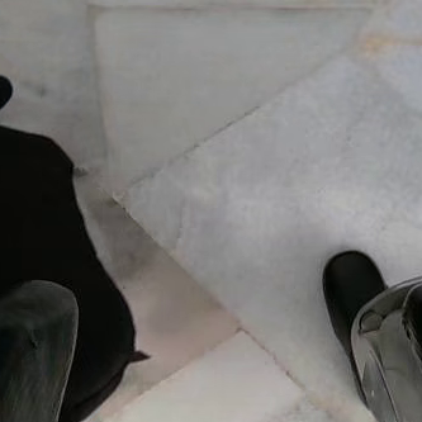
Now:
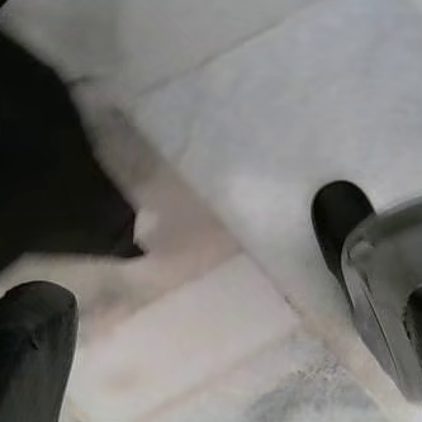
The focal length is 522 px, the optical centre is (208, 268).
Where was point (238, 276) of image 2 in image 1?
[240, 354]
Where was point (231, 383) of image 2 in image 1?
out of view
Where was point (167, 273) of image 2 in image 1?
[172, 353]
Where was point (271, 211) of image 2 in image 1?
[266, 289]
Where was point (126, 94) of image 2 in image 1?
[118, 185]
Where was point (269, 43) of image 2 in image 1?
[251, 128]
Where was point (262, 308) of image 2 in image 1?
[265, 382]
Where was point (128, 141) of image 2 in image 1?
[124, 230]
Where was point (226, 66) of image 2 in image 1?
[211, 153]
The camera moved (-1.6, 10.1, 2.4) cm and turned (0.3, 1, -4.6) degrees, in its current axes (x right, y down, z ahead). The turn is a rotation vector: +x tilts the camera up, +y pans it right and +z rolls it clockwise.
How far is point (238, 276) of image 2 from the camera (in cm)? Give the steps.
In image 1: (240, 354)
Lens distortion: small
Without the rotation = (240, 354) rotated by (-0.3, -1, 4.6) degrees = (224, 359)
Parallax in y = 359 - 276 = 83 px
Pixels from centre = 359 - 268 = 91 px
Depth = (focal length × move down - pixels from centre × move ahead) / parallax = (522 × 10.1 - 91 × 2.4) / 83 = (5272.2 - 218.4) / 83 = 5053.8 / 83 = 60.9 cm
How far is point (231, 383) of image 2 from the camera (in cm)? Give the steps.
In image 1: out of view, so can't triangulate
Depth by eye ≈ 62.4 cm
